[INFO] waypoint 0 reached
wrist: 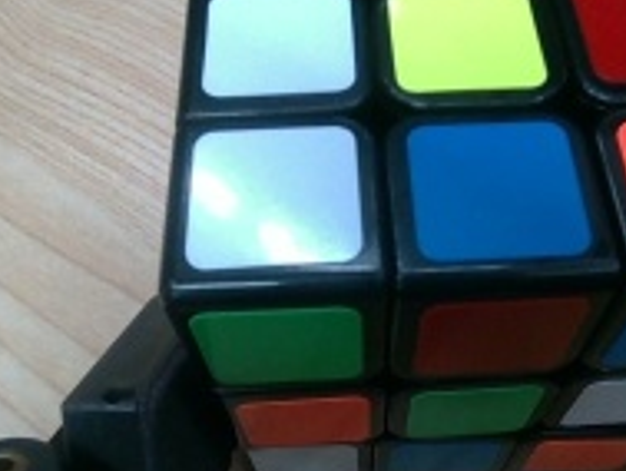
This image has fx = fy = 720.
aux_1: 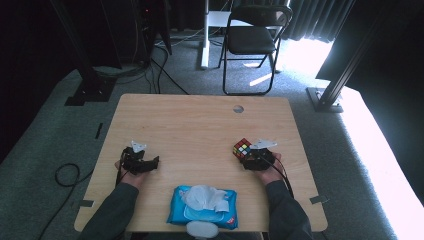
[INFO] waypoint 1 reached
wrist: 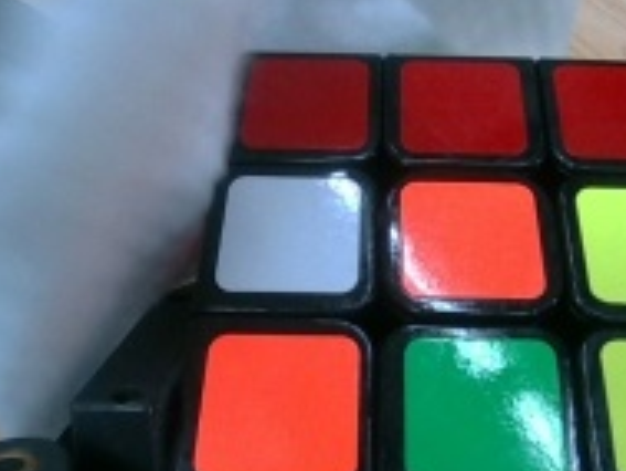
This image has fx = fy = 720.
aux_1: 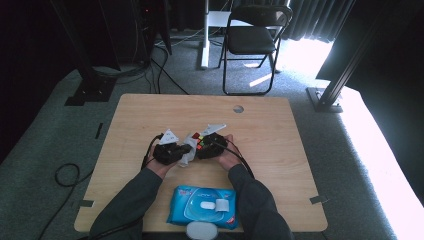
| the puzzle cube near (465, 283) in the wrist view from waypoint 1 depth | 6.3 centimetres |
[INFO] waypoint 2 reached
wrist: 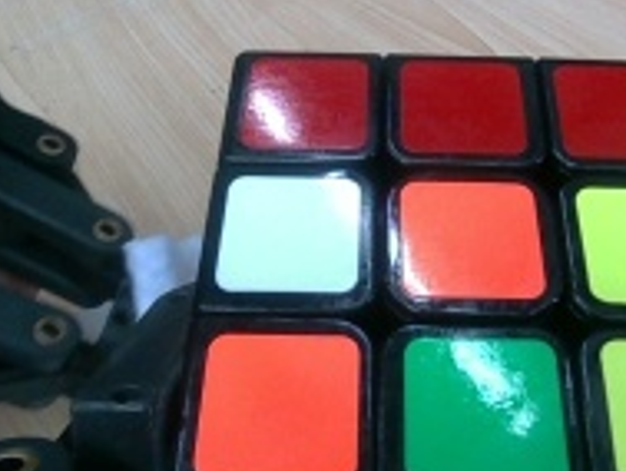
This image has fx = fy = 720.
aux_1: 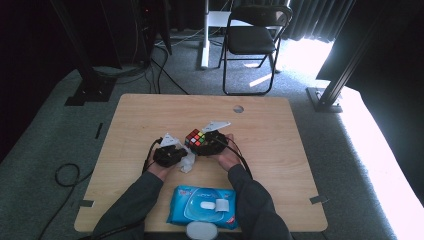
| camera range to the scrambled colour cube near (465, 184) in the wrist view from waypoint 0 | 5.5 centimetres |
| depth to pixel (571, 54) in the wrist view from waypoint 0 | 6.2 centimetres |
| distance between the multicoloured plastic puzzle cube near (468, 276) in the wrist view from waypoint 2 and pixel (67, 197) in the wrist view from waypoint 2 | 9.6 centimetres |
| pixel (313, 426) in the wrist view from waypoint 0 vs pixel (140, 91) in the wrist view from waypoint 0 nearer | pixel (313, 426) in the wrist view from waypoint 0 |
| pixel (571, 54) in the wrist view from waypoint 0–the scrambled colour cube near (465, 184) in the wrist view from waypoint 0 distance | 1.7 centimetres |
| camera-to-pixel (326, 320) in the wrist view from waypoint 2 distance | 6.3 centimetres |
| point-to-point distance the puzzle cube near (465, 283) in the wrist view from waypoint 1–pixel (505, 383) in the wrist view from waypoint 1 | 1.0 centimetres |
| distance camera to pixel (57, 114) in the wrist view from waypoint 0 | 14.5 centimetres |
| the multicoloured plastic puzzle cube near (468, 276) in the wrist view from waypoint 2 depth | 6.4 centimetres |
